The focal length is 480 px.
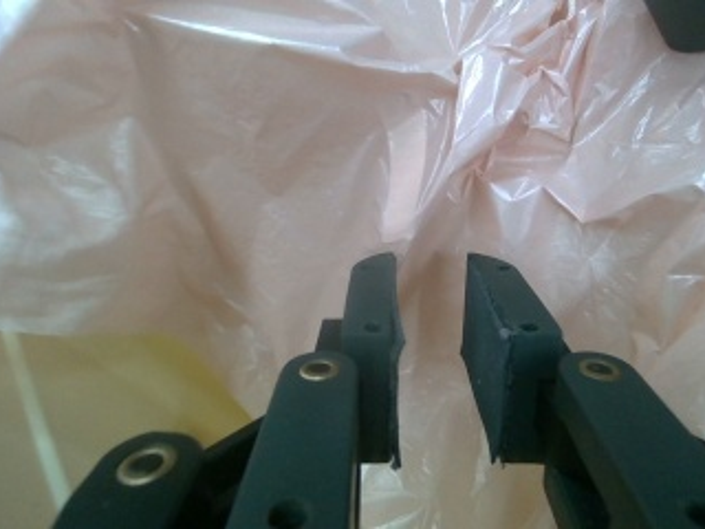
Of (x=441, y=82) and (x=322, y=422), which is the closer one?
(x=322, y=422)

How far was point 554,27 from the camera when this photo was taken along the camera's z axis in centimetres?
14.0

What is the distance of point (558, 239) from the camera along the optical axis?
151 millimetres

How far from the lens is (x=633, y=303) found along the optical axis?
0.146m

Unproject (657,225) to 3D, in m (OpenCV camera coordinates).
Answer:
(0.094, -0.012, 0.140)

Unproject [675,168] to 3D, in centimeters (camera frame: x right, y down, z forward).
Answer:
(9.6, -2.9, 13.5)

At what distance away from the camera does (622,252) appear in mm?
146

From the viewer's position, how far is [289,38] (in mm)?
137

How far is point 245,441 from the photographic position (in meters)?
0.068

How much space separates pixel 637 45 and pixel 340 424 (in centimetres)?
14.2

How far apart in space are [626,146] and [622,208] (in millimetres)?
21

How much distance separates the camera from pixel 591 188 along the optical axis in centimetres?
14.7

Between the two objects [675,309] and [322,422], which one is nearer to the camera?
[322,422]

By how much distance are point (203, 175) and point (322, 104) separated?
0.046 meters

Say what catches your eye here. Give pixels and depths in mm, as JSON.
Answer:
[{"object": "pink plastic bag", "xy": [380, 144], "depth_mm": 162}]

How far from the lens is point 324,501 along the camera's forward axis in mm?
51

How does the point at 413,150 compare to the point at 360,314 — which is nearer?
the point at 360,314

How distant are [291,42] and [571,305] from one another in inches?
4.66
